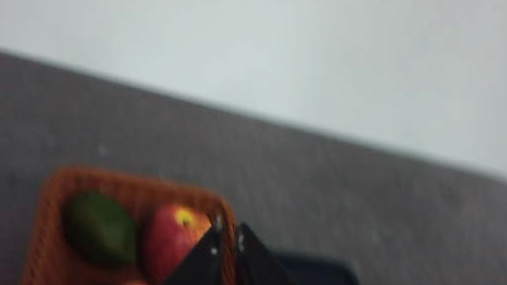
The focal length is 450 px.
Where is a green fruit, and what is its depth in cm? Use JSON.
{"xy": [99, 229], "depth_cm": 41.5}
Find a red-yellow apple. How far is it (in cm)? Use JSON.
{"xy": [175, 229], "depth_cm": 42.1}
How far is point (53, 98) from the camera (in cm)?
65.1
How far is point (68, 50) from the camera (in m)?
0.717
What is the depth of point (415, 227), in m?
0.752
